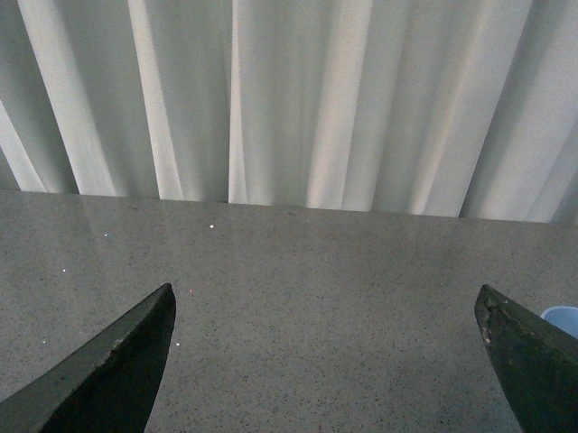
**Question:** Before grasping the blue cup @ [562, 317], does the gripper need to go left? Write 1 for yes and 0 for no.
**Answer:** 0

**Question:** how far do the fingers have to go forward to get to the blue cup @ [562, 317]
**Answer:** 0.17 metres.

